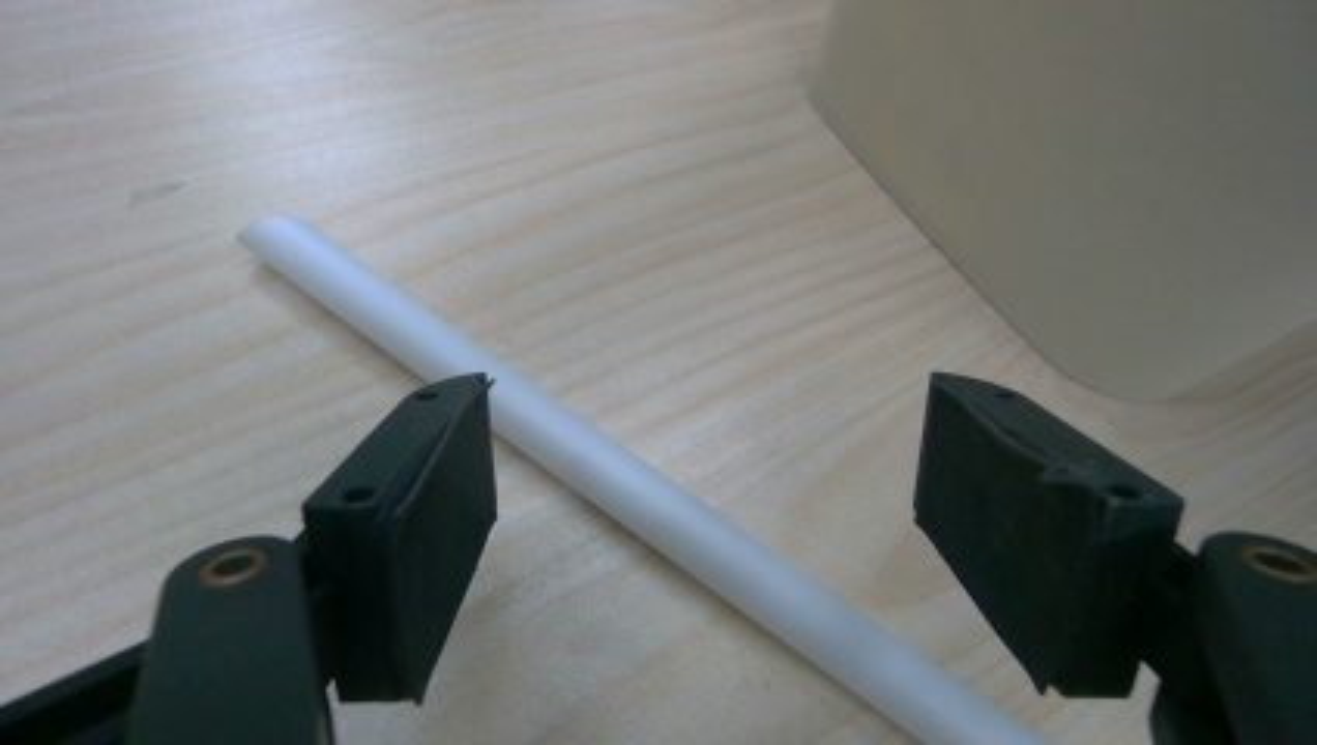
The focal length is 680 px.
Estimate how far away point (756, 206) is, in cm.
17.9
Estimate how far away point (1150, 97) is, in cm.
12.2
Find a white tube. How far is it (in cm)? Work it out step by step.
Location: (796, 609)
Edges: (619, 516), (651, 471)
Span in pixels = sqrt((651 - 619)^2 + (516 - 471)^2) = 55 px
Real span ≈ 1.0 cm
Distance = focal length * real span / span in pixels = 680 * 1.0 / 55 = 12.4 cm
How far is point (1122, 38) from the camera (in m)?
0.122
